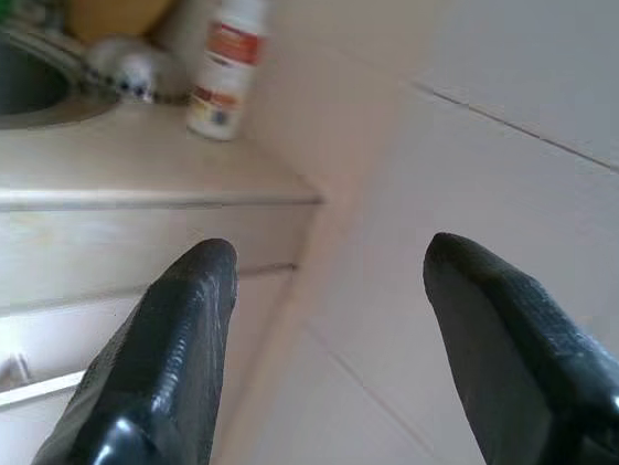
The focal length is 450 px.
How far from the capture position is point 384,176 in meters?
0.384

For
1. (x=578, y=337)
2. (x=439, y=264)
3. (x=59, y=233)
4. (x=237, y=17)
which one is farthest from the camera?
(x=237, y=17)

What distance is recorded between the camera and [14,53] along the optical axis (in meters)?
0.500

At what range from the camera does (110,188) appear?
0.269m

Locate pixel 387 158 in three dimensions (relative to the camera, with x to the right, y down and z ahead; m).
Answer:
(0.067, -0.063, 0.381)

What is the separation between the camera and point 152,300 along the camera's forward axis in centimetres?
6.8

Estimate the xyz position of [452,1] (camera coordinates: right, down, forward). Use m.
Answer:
(0.108, -0.174, 0.335)

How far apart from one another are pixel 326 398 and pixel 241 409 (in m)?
0.132

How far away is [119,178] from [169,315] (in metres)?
0.248

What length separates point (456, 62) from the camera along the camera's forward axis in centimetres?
33.7

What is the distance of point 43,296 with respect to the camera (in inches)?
10.62

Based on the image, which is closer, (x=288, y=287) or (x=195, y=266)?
(x=195, y=266)

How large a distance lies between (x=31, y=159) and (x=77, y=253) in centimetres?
6.3

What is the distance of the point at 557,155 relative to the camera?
0.297 m

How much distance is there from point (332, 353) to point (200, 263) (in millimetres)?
372

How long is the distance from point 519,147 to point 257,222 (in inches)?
7.96

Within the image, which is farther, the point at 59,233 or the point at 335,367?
the point at 335,367

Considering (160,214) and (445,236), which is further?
(160,214)

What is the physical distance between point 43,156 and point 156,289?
0.253 m

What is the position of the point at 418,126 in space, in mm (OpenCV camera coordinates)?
(88, -85, 360)

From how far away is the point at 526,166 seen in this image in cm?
31.0

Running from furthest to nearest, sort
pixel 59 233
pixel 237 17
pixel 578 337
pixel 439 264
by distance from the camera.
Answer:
pixel 237 17
pixel 59 233
pixel 439 264
pixel 578 337

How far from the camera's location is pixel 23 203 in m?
0.232
